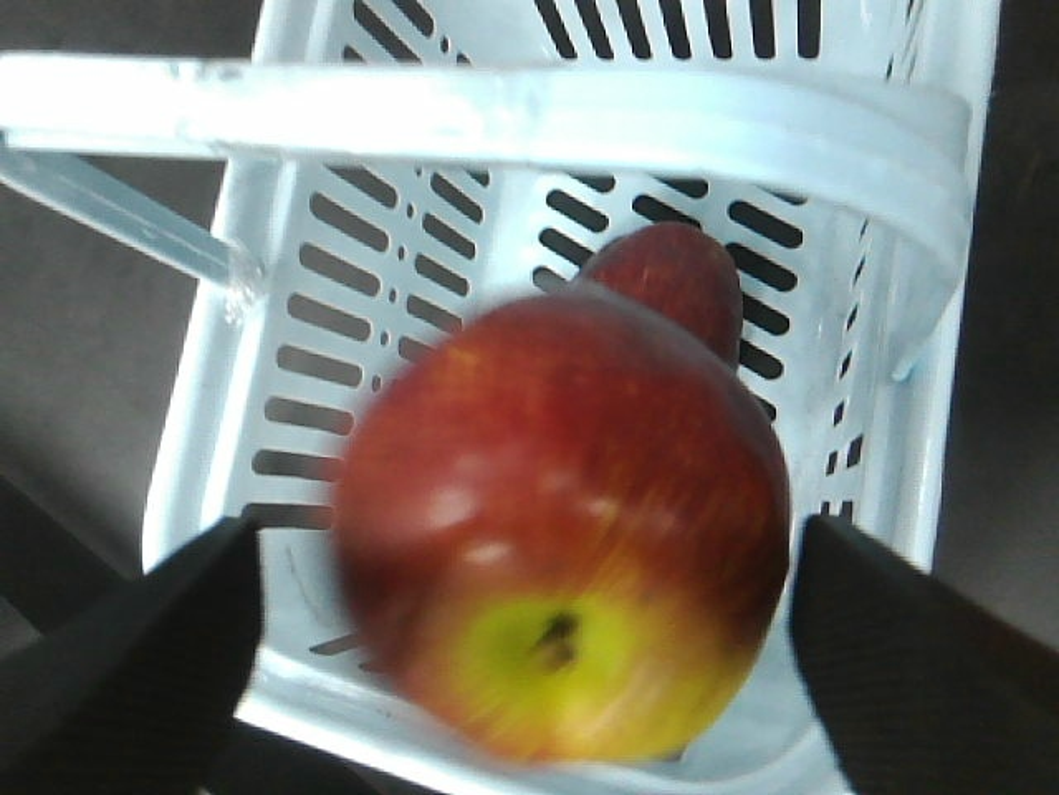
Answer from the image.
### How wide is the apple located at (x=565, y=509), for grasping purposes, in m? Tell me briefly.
I'd estimate 0.067 m.

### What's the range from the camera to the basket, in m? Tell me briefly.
About 0.114 m from the camera.

